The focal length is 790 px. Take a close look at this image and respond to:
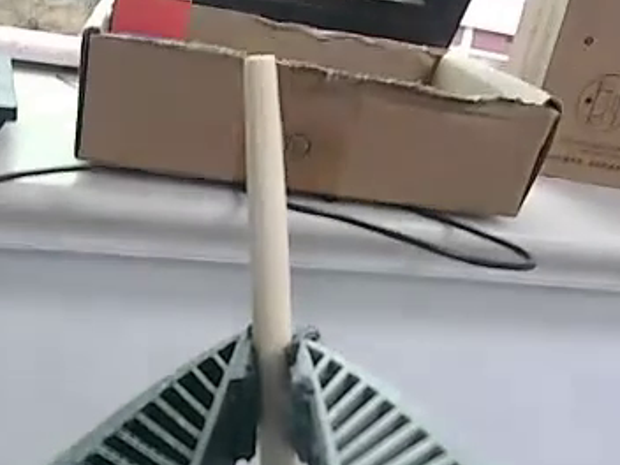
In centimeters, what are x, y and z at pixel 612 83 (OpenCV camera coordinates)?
(15.7, -7.7, 41.9)

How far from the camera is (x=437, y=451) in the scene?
3.93 inches

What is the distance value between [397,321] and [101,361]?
0.466 ft

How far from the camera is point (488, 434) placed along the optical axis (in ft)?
1.41

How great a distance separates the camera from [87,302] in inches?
13.75

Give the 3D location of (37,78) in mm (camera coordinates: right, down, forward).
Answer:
(-144, -81, 417)

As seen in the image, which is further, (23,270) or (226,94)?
(23,270)

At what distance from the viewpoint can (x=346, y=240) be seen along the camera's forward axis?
0.33 m

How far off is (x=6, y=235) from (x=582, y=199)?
282 mm

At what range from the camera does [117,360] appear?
0.36 meters

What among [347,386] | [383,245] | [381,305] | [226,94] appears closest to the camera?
[347,386]

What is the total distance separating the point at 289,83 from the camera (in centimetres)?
30.1

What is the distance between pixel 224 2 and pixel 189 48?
43.0 centimetres

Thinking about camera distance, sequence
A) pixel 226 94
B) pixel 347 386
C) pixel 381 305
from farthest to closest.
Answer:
1. pixel 381 305
2. pixel 226 94
3. pixel 347 386

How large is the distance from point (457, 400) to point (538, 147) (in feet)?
0.49

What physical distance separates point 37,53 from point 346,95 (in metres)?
0.24

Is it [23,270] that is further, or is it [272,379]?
[23,270]

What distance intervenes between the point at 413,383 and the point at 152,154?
185mm

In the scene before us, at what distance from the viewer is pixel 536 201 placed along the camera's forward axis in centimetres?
39.8

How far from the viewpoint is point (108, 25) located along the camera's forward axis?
31.3 cm

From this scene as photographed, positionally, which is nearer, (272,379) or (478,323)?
(272,379)

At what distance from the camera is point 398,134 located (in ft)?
1.05

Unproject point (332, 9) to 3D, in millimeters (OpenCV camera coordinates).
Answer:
(20, -202, 722)
